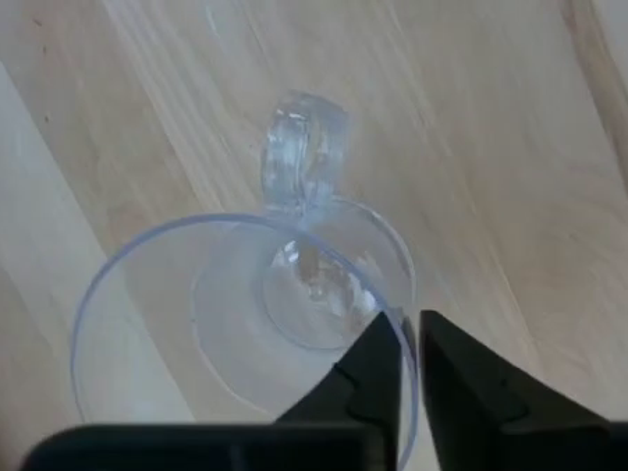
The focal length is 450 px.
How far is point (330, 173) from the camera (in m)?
0.158
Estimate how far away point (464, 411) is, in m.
0.071
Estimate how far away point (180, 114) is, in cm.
16.2
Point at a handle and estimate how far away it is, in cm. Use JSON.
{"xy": [302, 140], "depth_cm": 15.7}
